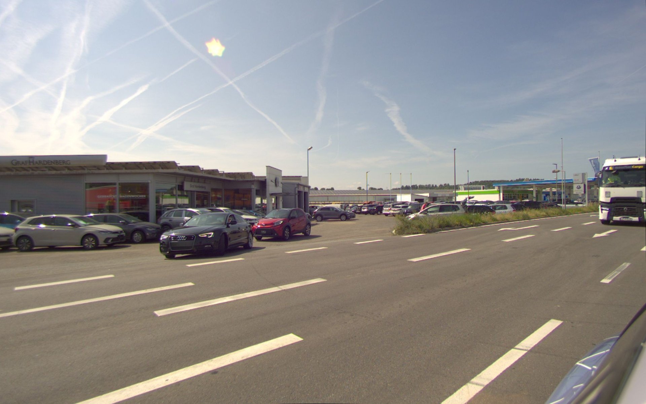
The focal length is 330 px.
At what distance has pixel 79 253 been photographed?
42.2 ft

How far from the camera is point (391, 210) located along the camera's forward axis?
44.1 m

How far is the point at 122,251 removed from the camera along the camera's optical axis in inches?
506

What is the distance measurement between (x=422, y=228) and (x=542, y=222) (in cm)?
1037

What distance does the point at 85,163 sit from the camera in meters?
18.8

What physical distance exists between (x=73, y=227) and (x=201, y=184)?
1029cm

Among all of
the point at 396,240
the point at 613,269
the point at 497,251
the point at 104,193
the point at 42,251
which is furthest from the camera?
the point at 104,193

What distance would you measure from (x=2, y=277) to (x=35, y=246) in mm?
8174

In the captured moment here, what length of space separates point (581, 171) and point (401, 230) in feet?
133

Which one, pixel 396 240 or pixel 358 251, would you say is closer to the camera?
pixel 358 251

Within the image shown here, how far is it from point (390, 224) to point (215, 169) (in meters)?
14.7

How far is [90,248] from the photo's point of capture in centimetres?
1394

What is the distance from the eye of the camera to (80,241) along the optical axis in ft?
45.8

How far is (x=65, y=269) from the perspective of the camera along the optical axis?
329 inches

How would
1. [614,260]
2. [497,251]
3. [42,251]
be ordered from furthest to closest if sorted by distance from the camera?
[42,251] → [497,251] → [614,260]

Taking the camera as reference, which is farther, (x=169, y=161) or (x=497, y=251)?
(x=169, y=161)

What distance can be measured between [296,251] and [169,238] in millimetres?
3571

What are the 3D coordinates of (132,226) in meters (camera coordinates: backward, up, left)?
(-16.24, -1.31, 9.05)

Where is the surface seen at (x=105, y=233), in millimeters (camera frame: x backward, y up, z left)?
(-14126, -1454, 9036)

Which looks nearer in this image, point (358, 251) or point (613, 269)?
point (613, 269)

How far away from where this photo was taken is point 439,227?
15.7 m

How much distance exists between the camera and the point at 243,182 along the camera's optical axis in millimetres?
27880

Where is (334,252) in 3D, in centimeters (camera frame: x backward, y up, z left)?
(-963, -151, -45)
